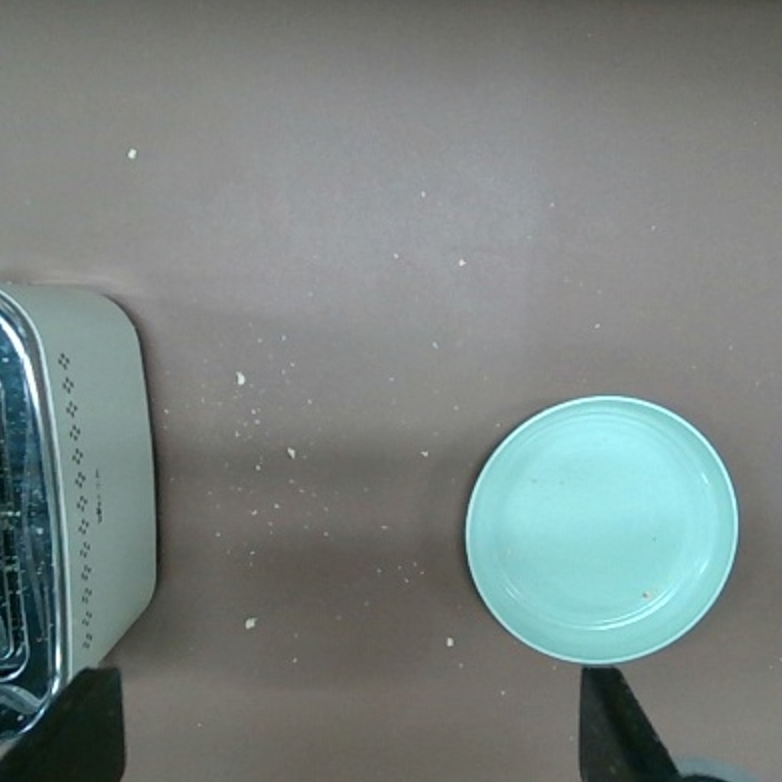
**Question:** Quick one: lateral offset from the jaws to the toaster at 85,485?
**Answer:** 16.7 centimeters left

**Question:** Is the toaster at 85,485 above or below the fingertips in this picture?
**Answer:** above

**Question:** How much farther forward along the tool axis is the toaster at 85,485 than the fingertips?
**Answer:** 26.7 centimeters

